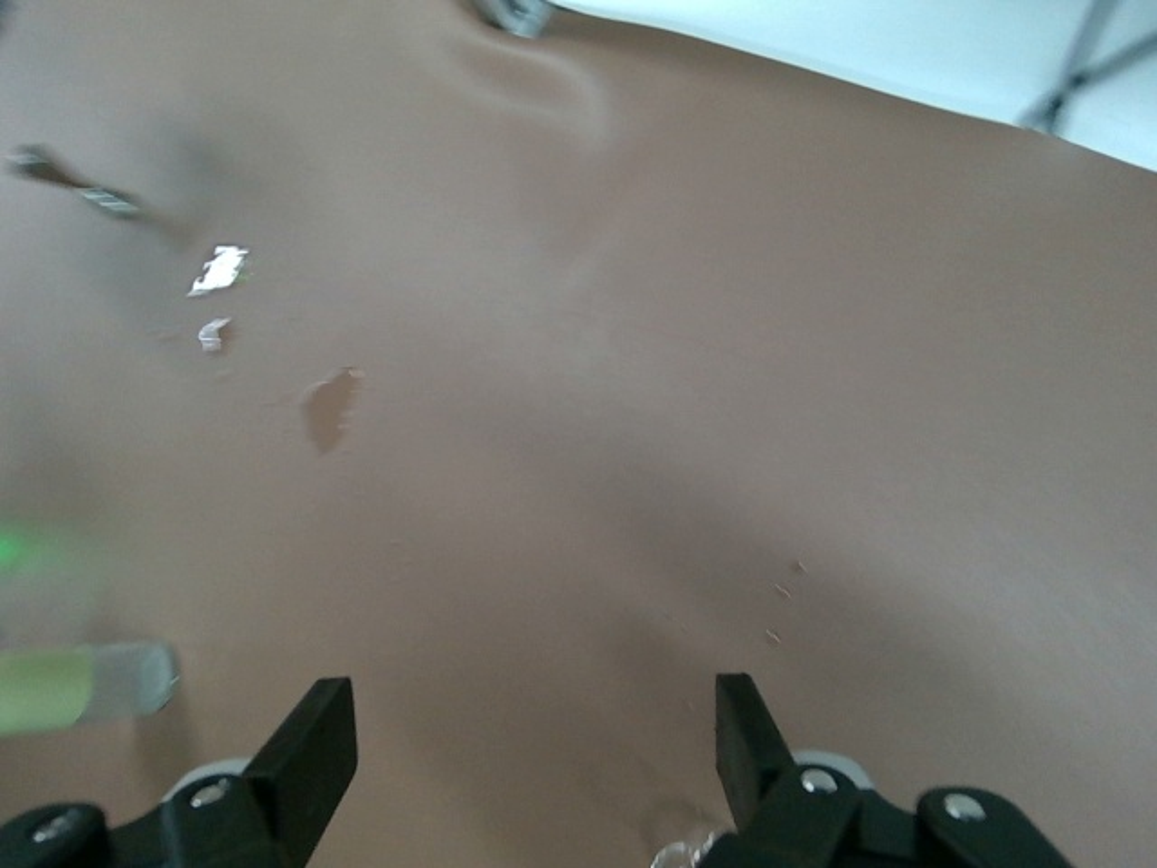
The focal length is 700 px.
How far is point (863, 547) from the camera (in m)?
0.45
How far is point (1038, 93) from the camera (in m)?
0.45
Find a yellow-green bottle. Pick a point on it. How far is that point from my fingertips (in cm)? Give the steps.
Where the fingertips would meet: pixel (536, 691), depth ≈ 16.4 cm
Yellow-green bottle: pixel (82, 686), depth ≈ 63.5 cm
Ahead = object depth − fingertip depth = 63.5 − 16.4 = 47.1 cm
Right of the fingertips ≈ -44.8 cm
Down from the fingertips ≈ 16.9 cm
Straight-line distance = √(ahead² + right² + down²) = √(47.1² + (-44.8)² + 16.9²) = 67.2 cm
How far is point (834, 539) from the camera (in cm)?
45.6
